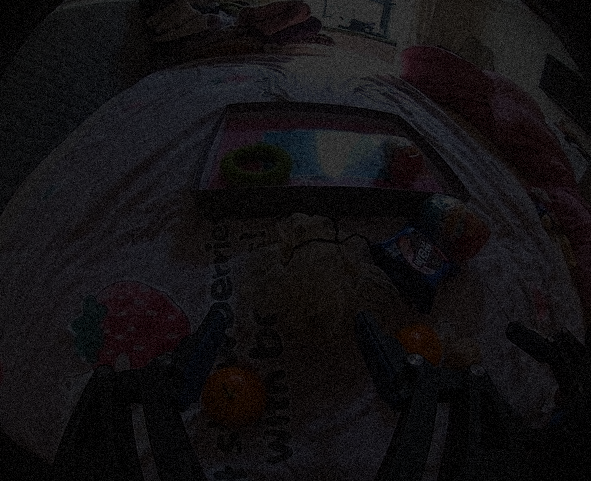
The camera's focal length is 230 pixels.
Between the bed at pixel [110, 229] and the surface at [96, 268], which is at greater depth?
Comparing how far the bed at pixel [110, 229] and the surface at [96, 268] are from the camera, the farther is the bed at pixel [110, 229].

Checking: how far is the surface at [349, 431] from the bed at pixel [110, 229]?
The real-world distance between the surface at [349, 431] and the bed at pixel [110, 229] is approximately 275 mm.

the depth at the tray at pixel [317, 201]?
The distance between the lens and the tray at pixel [317, 201] is 194 mm.

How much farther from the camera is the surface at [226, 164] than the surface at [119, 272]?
How much farther the surface at [226, 164] is than the surface at [119, 272] from the camera: 53 mm.

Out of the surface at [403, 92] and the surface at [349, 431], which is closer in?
Comparing the surface at [403, 92] with the surface at [349, 431], the nearer to the camera is the surface at [349, 431].

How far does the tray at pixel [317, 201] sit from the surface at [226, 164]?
The real-world distance between the surface at [226, 164] and the tray at pixel [317, 201] is approximately 99 mm.

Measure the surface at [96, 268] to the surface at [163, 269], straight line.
The real-world distance between the surface at [96, 268] and the surface at [163, 269] is approximately 77 mm.

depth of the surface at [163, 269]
The distance from the camera to the surface at [163, 269] is 162 mm.

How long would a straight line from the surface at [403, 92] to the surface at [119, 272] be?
From the surface at [403, 92] to the surface at [119, 272] it is 792 mm.

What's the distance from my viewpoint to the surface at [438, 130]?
Along the camera's viewing axis, the surface at [438, 130] is 389 mm out.

